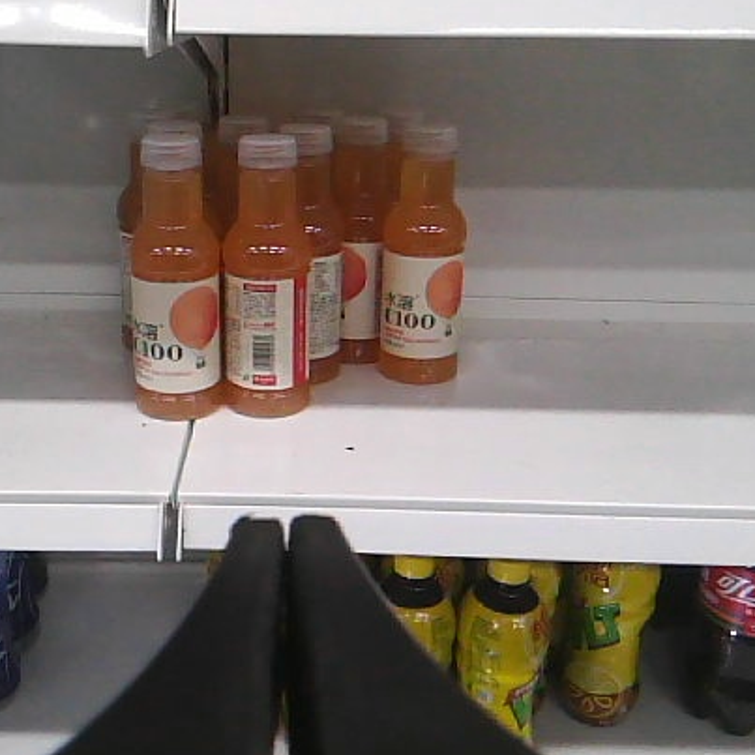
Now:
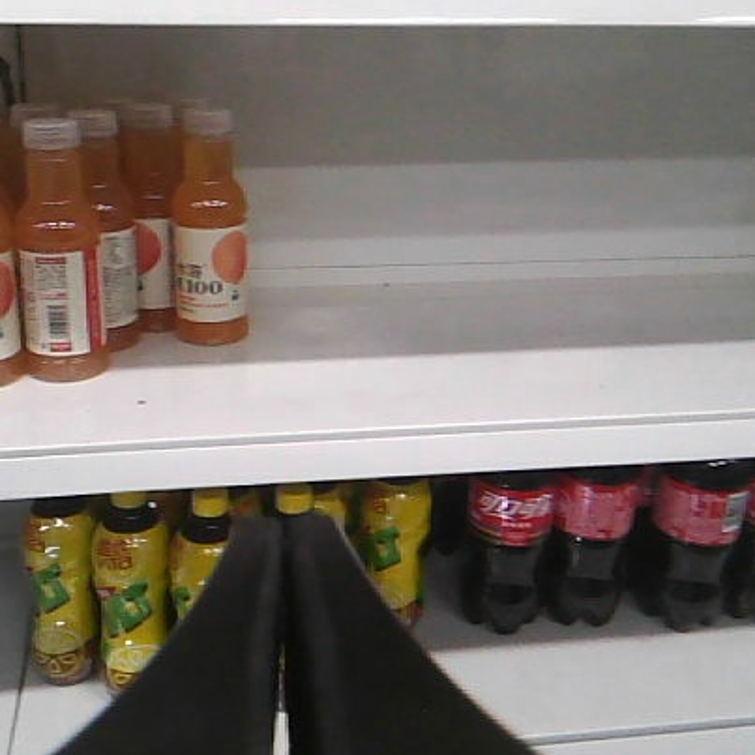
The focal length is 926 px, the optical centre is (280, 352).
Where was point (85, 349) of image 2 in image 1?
[288, 384]
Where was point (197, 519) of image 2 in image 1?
[401, 579]
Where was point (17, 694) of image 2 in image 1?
hidden
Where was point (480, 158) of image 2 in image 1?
[733, 183]
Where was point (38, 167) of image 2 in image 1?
[251, 187]
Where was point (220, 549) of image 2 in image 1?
[426, 615]
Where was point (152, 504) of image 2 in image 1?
hidden
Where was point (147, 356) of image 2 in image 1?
[347, 392]
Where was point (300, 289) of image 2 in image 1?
[511, 322]
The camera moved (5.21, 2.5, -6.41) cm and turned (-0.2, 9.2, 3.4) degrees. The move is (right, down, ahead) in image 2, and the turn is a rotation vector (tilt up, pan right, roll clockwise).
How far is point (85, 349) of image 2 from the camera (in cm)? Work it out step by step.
In image 1: (288, 384)
Lens distortion: small
Without the rotation = (288, 384) rotated by (0.2, -9.2, -3.4) degrees = (140, 385)
Shift in x = 140 − 85 = 55 px
Pixels from centre = 140 − 280 = -140 px
Depth = (focal length × move right − pixels from centre × move ahead) / shift = (926 × 5.21 − (-140) × (-6.41)) / 55 = (4824.46 − 897.4) / 55 = 3927.06 / 55 = 71.4 cm
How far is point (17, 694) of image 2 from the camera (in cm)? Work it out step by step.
In image 1: hidden, so can't triangulate
Depth ≈ 83.0 cm
